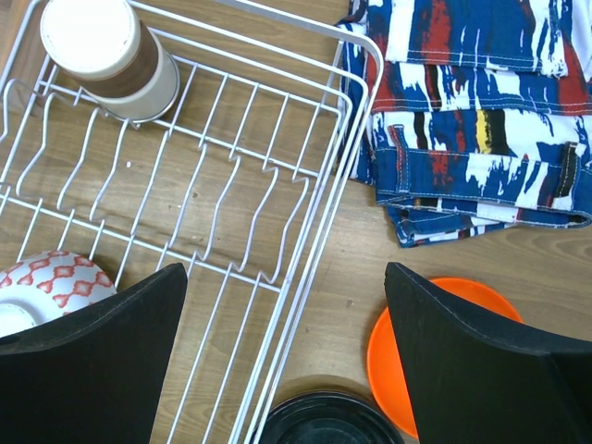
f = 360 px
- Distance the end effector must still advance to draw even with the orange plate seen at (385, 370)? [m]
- The forward offset of the orange plate seen at (385, 370) from the gripper's fingertips along the tool axis is 0.030 m.
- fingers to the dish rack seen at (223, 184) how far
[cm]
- The dish rack seen at (223, 184) lies roughly 21.8 cm from the fingertips.
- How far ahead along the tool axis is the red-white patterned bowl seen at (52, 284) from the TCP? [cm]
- Depth-wise, along the approach, the red-white patterned bowl seen at (52, 284) lies in front of the fingers by 6.5 cm.
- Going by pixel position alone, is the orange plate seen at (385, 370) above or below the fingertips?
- In the picture, the orange plate seen at (385, 370) is below the fingertips.
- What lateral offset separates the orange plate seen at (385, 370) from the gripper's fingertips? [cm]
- The side offset from the fingertips to the orange plate seen at (385, 370) works out to 8.6 cm right.
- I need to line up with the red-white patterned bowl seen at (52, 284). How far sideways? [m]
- The left/right gap between the gripper fingers and the red-white patterned bowl seen at (52, 284) measures 0.185 m left.
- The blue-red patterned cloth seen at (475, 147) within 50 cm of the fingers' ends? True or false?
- True
